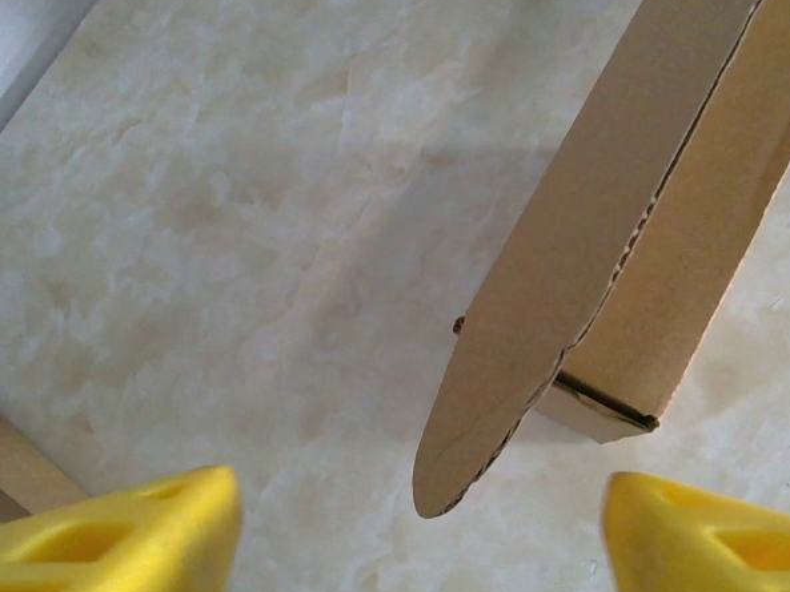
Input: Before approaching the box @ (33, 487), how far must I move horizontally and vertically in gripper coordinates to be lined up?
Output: Left 21.5 centimeters, down 14.6 centimeters
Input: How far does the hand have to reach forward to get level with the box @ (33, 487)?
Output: 14.3 centimeters
